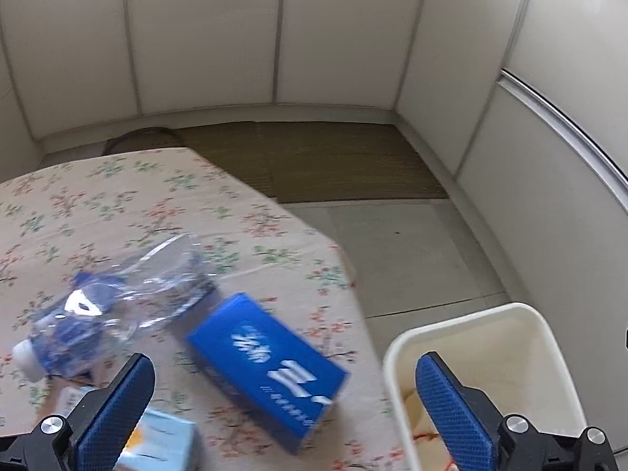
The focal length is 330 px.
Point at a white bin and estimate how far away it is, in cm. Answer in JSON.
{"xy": [504, 350], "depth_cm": 32.6}
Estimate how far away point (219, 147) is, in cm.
85.6
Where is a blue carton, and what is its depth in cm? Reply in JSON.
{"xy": [255, 359], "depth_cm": 20.8}
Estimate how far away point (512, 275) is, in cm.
58.4
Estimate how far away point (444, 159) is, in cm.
74.7
